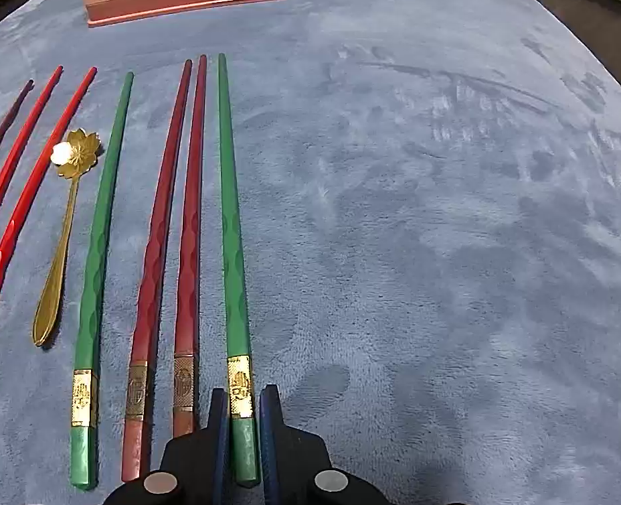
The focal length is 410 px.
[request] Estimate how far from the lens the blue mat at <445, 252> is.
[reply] ~0.156 metres
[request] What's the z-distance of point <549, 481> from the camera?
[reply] ~0.105 metres
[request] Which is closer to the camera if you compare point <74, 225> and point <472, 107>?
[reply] Point <74, 225>
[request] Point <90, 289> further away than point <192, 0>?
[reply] No
